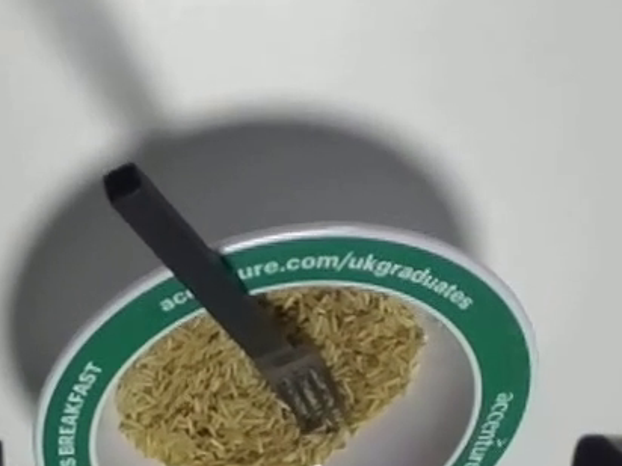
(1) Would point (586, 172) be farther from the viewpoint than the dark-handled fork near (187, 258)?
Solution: yes
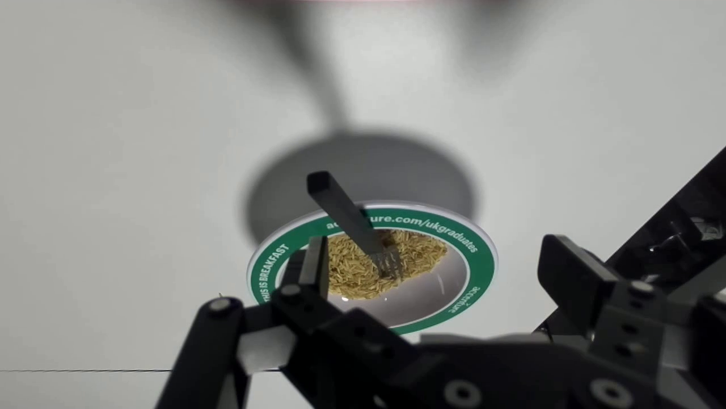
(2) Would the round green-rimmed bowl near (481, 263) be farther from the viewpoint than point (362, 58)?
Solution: yes
